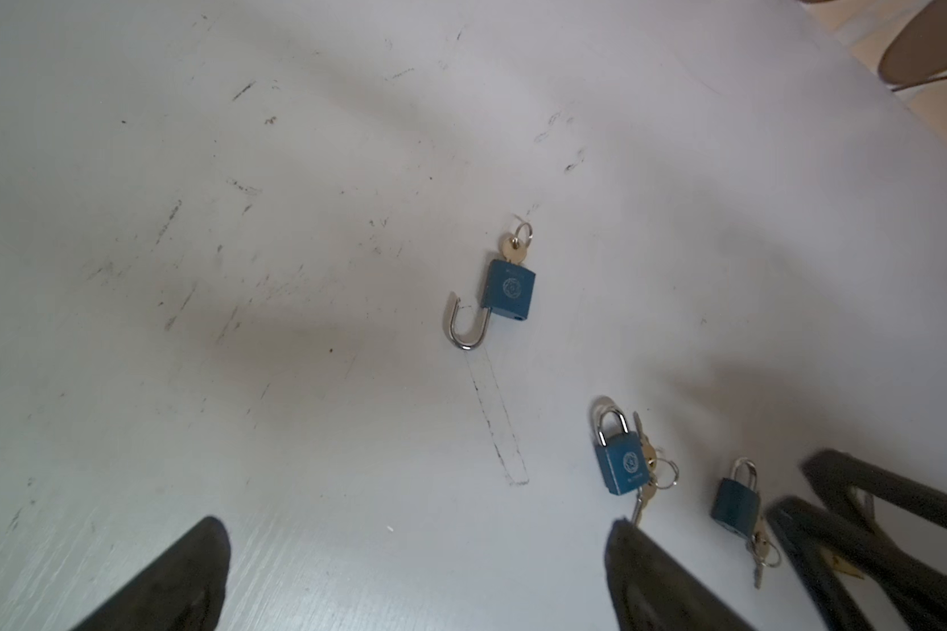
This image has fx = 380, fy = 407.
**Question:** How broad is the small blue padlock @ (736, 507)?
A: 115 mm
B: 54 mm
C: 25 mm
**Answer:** C

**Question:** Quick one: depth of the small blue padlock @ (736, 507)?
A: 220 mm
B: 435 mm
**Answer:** A

